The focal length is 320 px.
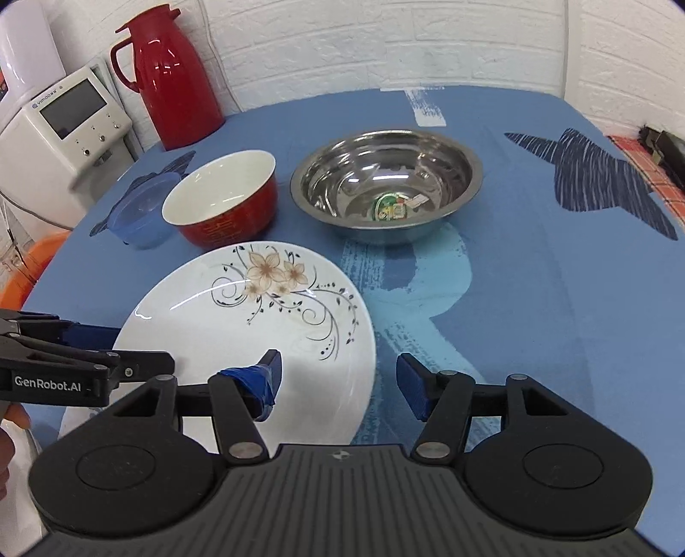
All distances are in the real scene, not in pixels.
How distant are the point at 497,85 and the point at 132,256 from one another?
0.650 meters

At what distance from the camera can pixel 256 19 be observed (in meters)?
0.427

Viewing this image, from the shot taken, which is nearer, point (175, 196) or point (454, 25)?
point (175, 196)

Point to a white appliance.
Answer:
[64,129]

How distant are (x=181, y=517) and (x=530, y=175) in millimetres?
350

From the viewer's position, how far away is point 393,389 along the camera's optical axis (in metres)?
0.169

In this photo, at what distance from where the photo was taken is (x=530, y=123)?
1.160 feet

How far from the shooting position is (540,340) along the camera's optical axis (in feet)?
0.546

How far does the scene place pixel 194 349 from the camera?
20.4 centimetres

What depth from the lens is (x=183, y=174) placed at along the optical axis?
0.421 m

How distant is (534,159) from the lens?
0.957 ft

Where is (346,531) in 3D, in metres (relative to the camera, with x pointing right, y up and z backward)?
(0.001, -0.038, -0.037)

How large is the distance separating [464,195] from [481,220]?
5.7cm

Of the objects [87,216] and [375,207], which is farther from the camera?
[87,216]

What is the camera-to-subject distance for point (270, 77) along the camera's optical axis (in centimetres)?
52.4

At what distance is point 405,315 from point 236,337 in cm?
11.2

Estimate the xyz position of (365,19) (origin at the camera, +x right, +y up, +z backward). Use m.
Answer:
(0.040, 0.452, -0.418)

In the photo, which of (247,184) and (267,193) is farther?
(247,184)
